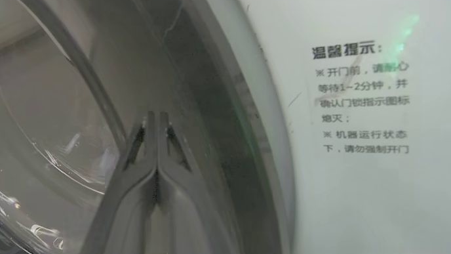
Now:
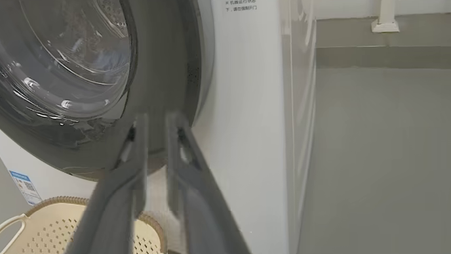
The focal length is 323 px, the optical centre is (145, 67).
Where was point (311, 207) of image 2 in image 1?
out of view
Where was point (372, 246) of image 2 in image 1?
out of view
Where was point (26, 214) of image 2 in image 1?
out of view
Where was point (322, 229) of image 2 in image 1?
out of view
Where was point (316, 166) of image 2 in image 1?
out of view
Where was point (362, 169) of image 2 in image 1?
out of view
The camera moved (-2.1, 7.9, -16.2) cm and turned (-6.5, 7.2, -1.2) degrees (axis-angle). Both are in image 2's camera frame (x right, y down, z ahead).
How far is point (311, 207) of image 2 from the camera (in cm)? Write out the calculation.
Match in image 1: out of view, so can't triangulate
Depth ~ 55.0 cm
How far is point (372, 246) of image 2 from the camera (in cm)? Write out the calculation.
Match in image 1: out of view, so can't triangulate
Depth ~ 47.1 cm
